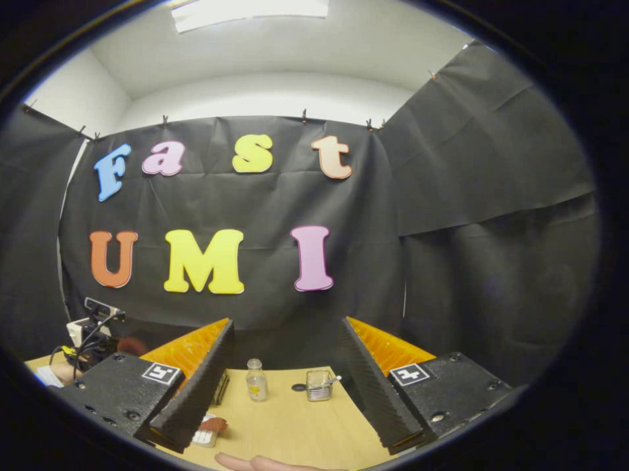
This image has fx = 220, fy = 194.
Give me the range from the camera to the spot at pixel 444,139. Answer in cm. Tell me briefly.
The camera is 64.3 cm from the spot at pixel 444,139.
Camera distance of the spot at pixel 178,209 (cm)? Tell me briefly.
I'd estimate 77.7 cm.
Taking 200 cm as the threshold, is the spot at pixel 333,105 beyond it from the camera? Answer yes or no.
No
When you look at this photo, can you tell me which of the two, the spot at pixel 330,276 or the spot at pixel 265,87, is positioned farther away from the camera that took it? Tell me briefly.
The spot at pixel 265,87.
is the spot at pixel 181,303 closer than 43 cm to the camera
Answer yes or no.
No
